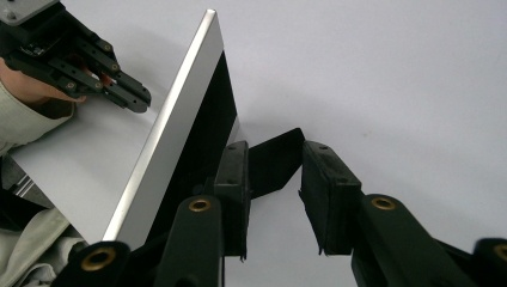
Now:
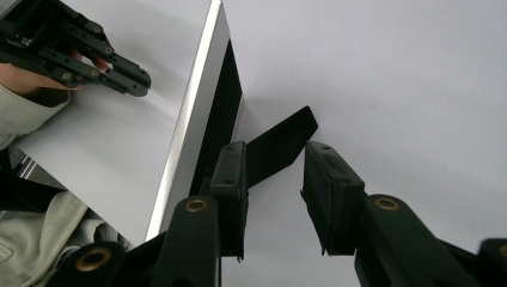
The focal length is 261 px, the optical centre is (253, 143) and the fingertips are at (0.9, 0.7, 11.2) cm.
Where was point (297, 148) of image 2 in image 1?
[287, 173]
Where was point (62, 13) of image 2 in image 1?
[78, 31]
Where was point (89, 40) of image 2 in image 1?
[98, 56]
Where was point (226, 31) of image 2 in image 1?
[220, 41]
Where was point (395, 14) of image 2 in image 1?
[388, 53]
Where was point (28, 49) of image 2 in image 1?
[39, 58]
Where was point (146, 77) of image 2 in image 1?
[147, 94]
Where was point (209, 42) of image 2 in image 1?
[200, 44]
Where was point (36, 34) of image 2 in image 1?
[49, 45]
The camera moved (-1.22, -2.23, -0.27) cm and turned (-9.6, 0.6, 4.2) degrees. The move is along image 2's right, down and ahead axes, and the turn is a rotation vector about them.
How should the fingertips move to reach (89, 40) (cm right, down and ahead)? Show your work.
In image 1: (98, 56)
Lens distortion: small
Corrected for the turn = (98, 56) rotated by (9.6, -0.6, -4.2) degrees = (75, 16)
Disparity in y = 16 - 40 = -24 px
Pixels from centre = 16 - 143 = -127 px
Depth = (focal length * move down - pixels from centre * move ahead) / disparity = (261 * (-2.23) - (-127) * (-0.27)) / (-24) = (-582.03 - 34.29) / (-24) = -616.32 / (-24) = 25.7 cm
Right of the camera ~ -16.4 cm
Down from the camera ~ -10.3 cm
Offset = (right, down, depth) - fingertips = (-16.4, -10.3, 25.7) - (0.9, 0.7, 11.2) = (-17.3, -11.0, 14.5) cm
Between the fingers? no
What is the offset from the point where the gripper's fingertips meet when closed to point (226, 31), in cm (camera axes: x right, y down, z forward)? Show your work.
In image 1: (220, 41)
Lens distortion: small
Corrected for the turn = (220, 41) rotated by (9.6, -0.6, -4.2) degrees = (205, -11)
Disparity in y = -11 - 31 = -42 px
Pixels from centre = -11 - 143 = -154 px
Depth = (focal length * move down - pixels from centre * move ahead) / disparity = (261 * (-2.23) - (-154) * (-0.27)) / (-42) = (-582.03 - 41.58) / (-42) = -623.61 / (-42) = 14.8 cm
Right of the camera = (x - centre x) * depth / focal length = (226 - 253) * 14.8 / 261 = -1.5 cm
Down from the camera = (y - centre y) * depth / focal length = (31 - 143) * 14.8 / 261 = -6.4 cm
Offset = (right, down, depth) - fingertips = (-1.5, -6.4, 14.8) - (0.9, 0.7, 11.2) = (-2.4, -7.1, 3.6) cm
Between the fingers? no
